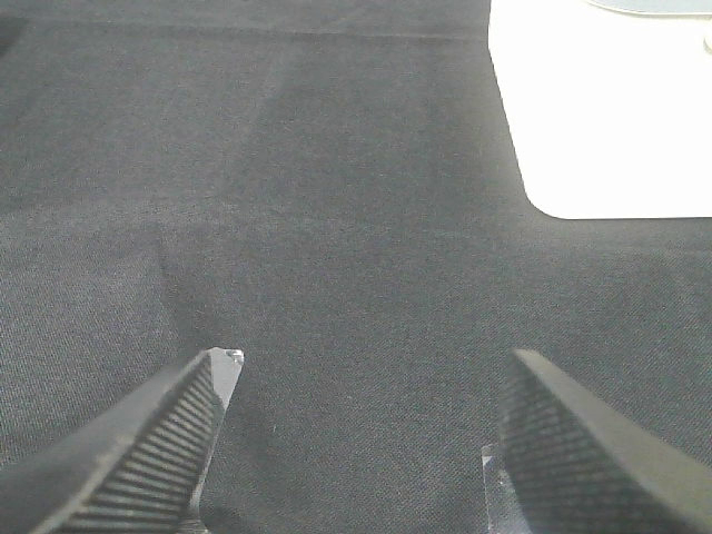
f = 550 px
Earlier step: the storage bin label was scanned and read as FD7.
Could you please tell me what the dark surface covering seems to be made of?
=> Woven fabric
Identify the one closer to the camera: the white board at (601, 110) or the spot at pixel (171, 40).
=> the white board at (601, 110)
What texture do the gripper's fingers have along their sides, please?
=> Parallel ridges
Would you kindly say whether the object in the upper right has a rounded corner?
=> Yes, it does.
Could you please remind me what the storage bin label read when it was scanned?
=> The storage bin label read FD7.
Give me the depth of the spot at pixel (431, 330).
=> approx. 40.1 cm
